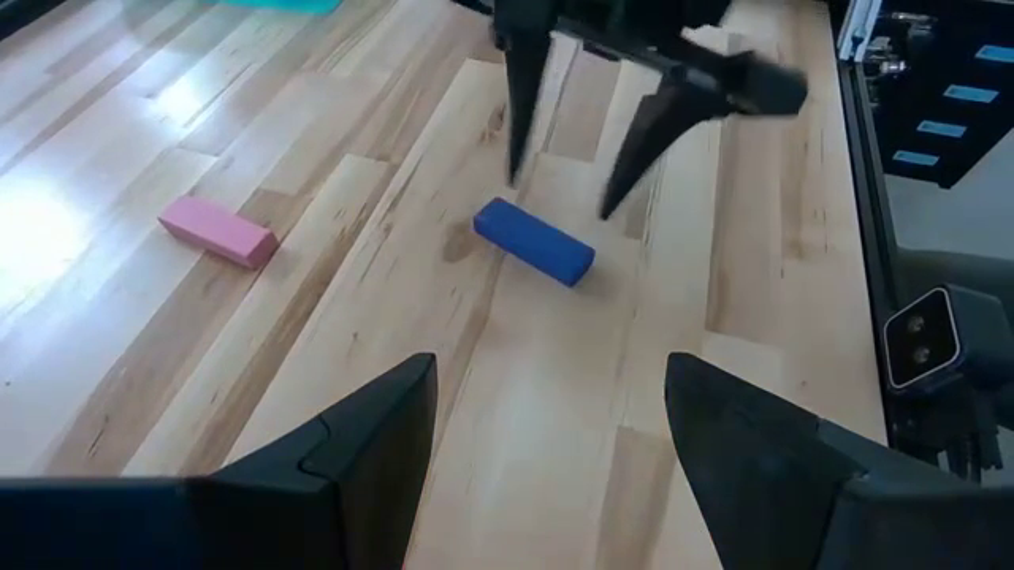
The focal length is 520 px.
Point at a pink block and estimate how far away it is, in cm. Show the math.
Location: (195, 219)
Edge pixels: (210, 250), (227, 210)
Size in the image = √((227 − 210)² + (250 − 210)²) = 43 px
True size ≈ 2.8 cm
Distance from the camera = focal length × true size ÷ size in the image = 520 × 2.8 ÷ 43 = 33.9 cm
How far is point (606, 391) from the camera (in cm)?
27.1
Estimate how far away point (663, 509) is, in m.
0.238
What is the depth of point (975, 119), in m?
0.544
